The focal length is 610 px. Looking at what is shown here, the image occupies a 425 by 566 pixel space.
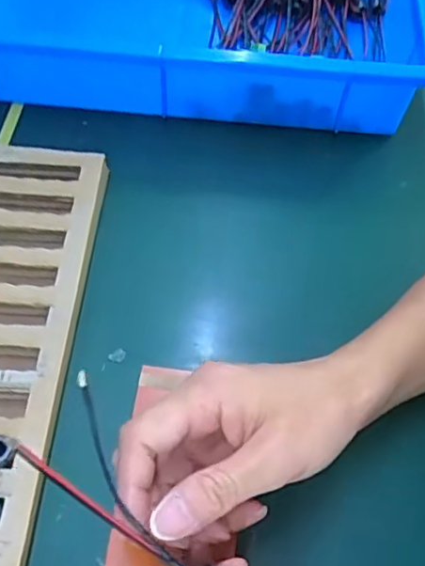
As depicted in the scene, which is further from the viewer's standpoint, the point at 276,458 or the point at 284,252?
the point at 284,252

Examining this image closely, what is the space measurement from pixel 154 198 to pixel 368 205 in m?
0.172

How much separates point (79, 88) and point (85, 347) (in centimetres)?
22.2

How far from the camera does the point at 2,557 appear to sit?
1.058 feet

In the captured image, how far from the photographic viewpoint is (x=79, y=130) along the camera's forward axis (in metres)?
0.513

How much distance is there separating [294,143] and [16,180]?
0.232m

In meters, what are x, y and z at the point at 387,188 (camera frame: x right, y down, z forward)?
(0.144, -0.077, 0.499)

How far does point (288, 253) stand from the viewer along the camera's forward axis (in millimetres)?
467

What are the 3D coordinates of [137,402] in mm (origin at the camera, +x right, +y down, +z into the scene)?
(-48, 78, 389)

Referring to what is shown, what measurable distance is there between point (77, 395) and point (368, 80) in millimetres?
313

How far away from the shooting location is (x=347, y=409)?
11.90 inches

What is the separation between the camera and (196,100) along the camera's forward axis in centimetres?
49.9

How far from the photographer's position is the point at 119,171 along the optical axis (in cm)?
48.7

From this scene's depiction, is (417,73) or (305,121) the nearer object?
(417,73)

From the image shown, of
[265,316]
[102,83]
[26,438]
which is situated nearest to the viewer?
[26,438]

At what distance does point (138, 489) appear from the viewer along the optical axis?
273 mm

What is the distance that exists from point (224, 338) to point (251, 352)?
21 mm

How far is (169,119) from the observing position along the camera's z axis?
520 millimetres

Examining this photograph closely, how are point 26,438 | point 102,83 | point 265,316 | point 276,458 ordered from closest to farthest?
point 276,458 → point 26,438 → point 265,316 → point 102,83

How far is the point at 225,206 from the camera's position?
0.489 meters

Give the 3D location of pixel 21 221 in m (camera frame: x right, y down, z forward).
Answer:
(-0.136, -0.043, 0.432)

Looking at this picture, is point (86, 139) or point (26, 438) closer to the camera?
point (26, 438)

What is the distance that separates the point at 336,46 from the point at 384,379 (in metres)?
0.365
